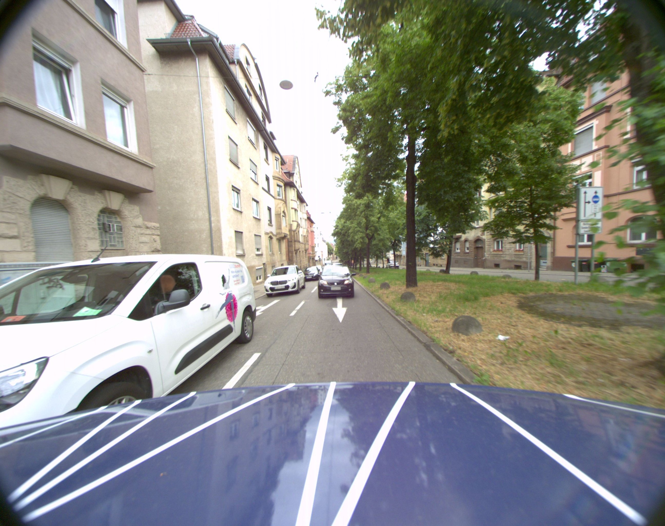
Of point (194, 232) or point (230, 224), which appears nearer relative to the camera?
point (194, 232)

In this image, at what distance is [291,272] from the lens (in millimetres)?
14553

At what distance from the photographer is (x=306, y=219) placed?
50292 millimetres

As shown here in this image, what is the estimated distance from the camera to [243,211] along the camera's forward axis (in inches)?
687

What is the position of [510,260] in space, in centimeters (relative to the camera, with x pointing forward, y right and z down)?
(2459, 1856, -60)

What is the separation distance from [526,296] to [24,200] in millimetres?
13027

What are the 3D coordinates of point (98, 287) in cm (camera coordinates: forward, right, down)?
(259, -260, 24)

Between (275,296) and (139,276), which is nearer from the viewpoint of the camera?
(139,276)

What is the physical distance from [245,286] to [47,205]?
565cm

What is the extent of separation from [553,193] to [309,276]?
687 inches

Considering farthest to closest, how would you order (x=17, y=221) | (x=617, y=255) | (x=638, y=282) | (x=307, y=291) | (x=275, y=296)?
(x=307, y=291), (x=275, y=296), (x=17, y=221), (x=638, y=282), (x=617, y=255)

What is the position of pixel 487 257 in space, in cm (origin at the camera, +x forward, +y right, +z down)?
(2821, 1857, -94)

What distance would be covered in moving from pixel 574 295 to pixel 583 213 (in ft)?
10.1

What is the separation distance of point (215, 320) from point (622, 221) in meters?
4.70

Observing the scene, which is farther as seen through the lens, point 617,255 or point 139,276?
point 139,276

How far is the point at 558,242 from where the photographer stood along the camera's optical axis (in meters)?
19.1

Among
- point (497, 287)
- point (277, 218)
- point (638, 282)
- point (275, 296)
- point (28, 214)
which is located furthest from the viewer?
point (277, 218)

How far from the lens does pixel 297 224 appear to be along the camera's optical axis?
124 ft

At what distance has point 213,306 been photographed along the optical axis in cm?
356

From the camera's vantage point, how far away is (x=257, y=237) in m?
20.6

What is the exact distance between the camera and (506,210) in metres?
9.64

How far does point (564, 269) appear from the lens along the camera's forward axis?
61.0 ft

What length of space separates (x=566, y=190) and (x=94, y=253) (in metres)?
15.8
